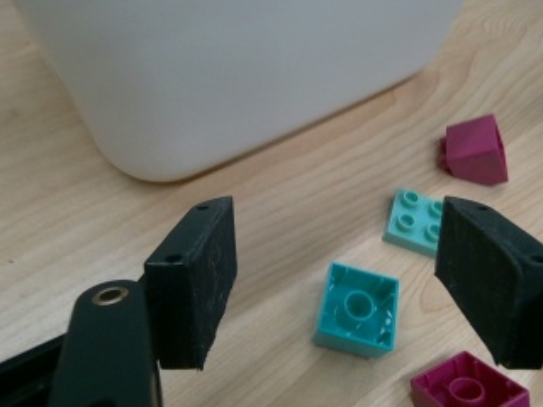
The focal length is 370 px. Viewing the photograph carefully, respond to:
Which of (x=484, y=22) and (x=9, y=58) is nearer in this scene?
(x=9, y=58)

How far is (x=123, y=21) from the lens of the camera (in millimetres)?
119

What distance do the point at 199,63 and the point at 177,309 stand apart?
0.104 metres

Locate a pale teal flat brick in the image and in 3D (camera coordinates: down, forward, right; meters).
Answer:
[413, 223], at (0.010, 0.189, 0.075)

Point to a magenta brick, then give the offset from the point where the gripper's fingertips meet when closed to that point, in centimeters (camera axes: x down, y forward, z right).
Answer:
(475, 151), offset (-3.8, 9.4, 10.1)

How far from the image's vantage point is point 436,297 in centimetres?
18.0

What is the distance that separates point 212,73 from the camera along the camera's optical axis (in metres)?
0.153

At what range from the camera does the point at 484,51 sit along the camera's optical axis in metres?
0.308

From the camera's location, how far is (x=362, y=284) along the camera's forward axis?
6.47 inches

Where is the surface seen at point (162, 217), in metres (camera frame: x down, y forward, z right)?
(0.007, 0.195, -0.056)

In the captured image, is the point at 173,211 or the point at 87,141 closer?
the point at 173,211

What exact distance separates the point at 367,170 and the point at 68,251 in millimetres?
166

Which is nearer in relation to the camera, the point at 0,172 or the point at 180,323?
the point at 180,323

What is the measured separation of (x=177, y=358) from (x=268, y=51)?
129 millimetres

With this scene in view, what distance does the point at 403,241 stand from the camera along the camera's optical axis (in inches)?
7.48

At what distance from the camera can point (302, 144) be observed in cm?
23.0

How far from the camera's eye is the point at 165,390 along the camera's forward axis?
0.151 meters

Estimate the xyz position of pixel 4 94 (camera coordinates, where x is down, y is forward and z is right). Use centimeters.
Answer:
(-6.6, 23.4, -16.0)

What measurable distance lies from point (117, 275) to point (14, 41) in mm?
194
